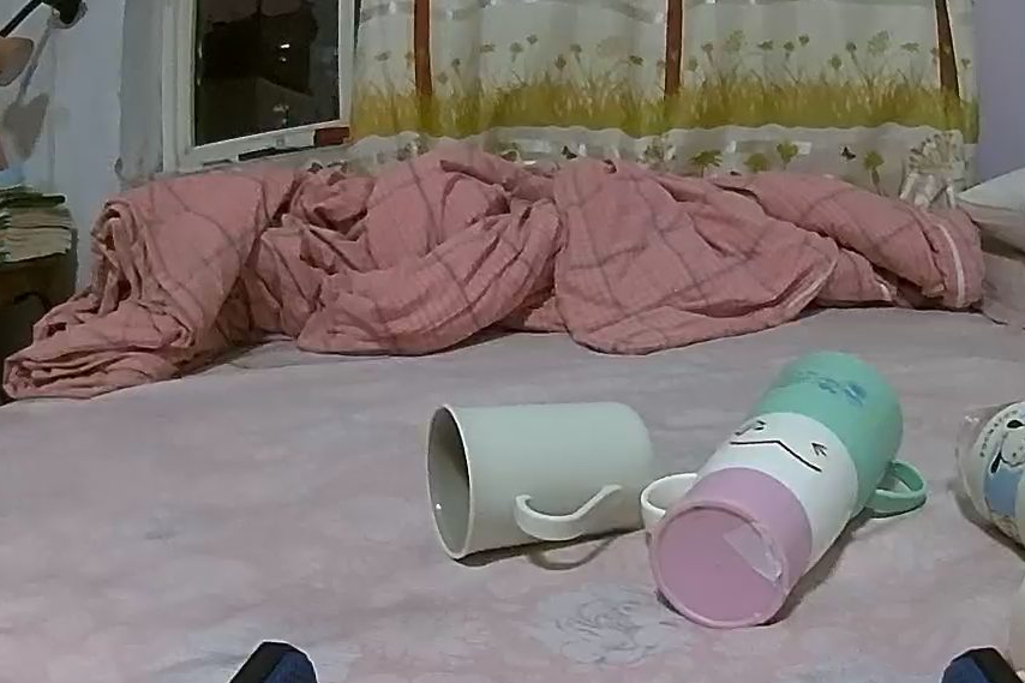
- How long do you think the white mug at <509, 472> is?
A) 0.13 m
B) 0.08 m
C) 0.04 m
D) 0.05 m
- A) 0.13 m
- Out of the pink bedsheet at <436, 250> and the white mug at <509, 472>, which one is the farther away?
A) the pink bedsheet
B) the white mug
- A) the pink bedsheet
